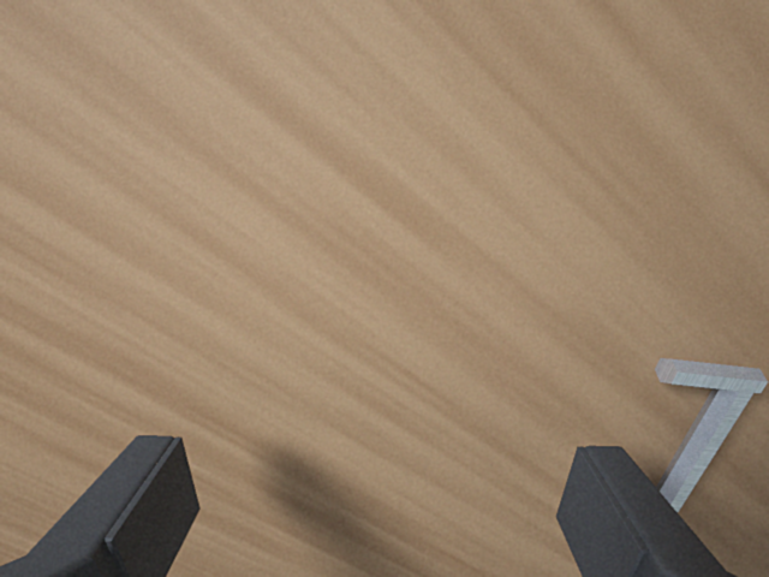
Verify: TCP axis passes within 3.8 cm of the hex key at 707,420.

no

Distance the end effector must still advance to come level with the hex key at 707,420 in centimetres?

About 1.5 cm along the axis.

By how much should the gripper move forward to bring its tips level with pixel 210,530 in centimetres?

Around 1.9 cm to go.

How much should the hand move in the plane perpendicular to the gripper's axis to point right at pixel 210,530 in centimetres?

Adjust 5.9 cm left and 4.9 cm down.

